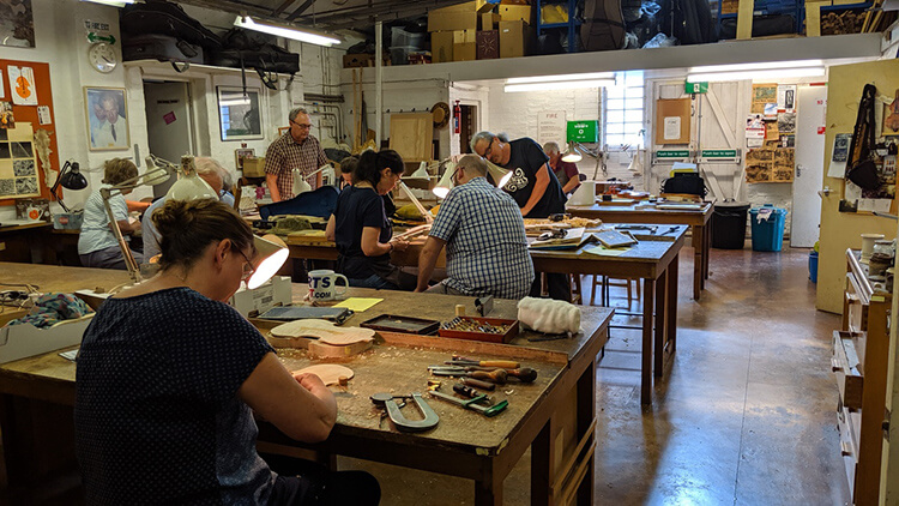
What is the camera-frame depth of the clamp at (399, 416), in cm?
194.4
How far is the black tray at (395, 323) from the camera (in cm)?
279.1
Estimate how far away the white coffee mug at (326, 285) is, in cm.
329.7
